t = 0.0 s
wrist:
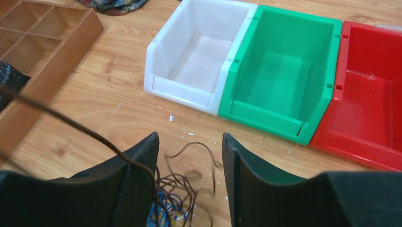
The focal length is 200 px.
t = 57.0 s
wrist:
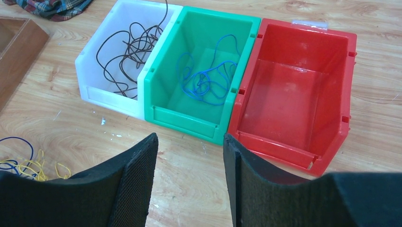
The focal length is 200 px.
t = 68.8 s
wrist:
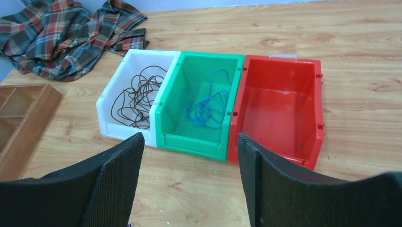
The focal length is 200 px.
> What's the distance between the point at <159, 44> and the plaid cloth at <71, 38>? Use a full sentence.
The vector from the point at <159, 44> to the plaid cloth at <71, 38> has a length of 26.2 cm.
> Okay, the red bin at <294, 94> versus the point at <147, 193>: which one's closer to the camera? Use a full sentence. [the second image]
Looking at the red bin at <294, 94> and the point at <147, 193>, the camera sits closer to the point at <147, 193>.
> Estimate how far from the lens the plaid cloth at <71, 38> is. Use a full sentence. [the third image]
The camera is separated from the plaid cloth at <71, 38> by 57.6 cm.
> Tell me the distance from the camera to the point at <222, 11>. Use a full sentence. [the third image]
The camera is separated from the point at <222, 11> by 56.9 cm.
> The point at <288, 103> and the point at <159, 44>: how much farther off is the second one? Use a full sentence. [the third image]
The offset in depth of the point at <159, 44> relative to the point at <288, 103> is 16.5 cm.
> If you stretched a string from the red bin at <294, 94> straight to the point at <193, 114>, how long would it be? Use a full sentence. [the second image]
The direct distance between the red bin at <294, 94> and the point at <193, 114> works out to 16.0 cm.
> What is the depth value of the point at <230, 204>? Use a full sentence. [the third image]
In camera coordinates, the point at <230, 204> has a depth of 30.9 cm.
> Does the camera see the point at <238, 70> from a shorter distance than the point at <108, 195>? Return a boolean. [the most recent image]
false
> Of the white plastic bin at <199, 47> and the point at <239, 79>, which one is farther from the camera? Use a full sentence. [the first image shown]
Depth comparison of the point at <239, 79> and the white plastic bin at <199, 47>: the farther is the white plastic bin at <199, 47>.
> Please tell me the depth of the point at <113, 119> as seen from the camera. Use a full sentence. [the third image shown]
Along the camera's viewing axis, the point at <113, 119> is 38.9 cm out.
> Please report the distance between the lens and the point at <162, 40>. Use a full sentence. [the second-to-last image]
The point at <162, 40> sits 29.2 cm from the camera.
